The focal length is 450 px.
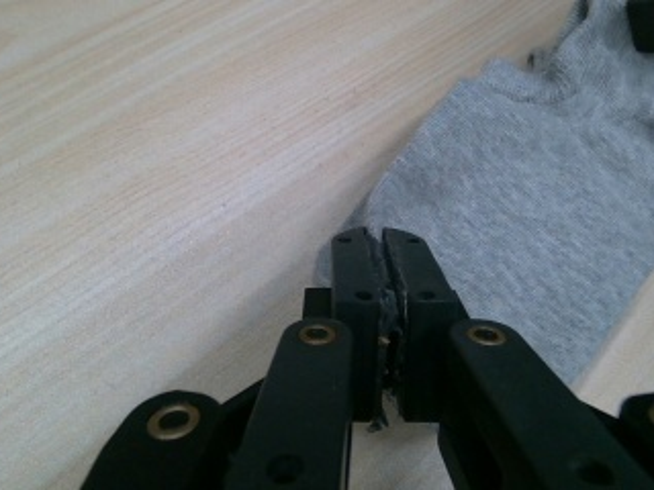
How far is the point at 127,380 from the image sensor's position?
113mm

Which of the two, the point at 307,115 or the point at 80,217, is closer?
the point at 80,217

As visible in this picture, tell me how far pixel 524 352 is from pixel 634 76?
0.157m

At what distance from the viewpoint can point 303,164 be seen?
14.6 cm

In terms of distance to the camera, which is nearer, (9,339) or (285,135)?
(9,339)

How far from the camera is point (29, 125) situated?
140 millimetres

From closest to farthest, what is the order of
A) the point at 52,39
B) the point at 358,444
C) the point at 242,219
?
the point at 358,444 < the point at 242,219 < the point at 52,39

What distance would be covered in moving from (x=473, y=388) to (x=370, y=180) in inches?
3.74

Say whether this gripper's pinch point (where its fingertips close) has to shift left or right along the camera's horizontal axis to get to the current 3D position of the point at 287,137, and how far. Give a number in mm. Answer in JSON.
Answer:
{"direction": "left", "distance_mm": 26}

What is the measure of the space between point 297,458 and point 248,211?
3.72 inches

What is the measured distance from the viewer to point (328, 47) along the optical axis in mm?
170

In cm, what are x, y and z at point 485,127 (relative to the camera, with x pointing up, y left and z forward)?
(3.7, -5.0, 13.7)

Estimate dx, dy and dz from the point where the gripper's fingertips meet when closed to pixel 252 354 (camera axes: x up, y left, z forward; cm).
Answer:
(-2.2, 3.2, 0.5)

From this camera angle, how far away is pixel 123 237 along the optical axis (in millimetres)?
128

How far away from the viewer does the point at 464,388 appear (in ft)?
0.209

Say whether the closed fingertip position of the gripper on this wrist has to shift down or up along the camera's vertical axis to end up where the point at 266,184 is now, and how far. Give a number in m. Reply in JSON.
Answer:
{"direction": "up", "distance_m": 0.027}

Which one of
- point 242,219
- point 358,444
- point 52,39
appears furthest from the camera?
point 52,39

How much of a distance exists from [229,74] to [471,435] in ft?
0.461

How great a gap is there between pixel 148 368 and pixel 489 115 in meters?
0.128

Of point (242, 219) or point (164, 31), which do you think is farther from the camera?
point (164, 31)

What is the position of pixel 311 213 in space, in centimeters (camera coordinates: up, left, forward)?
(1.0, 0.5, 13.9)

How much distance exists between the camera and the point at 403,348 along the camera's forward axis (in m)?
0.078

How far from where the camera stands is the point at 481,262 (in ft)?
0.373

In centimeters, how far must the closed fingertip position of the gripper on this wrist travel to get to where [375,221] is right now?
1.4

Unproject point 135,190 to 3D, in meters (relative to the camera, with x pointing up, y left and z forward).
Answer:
(0.016, 0.058, 0.135)

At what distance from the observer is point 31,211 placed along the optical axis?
0.128m

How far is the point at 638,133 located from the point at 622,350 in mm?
84
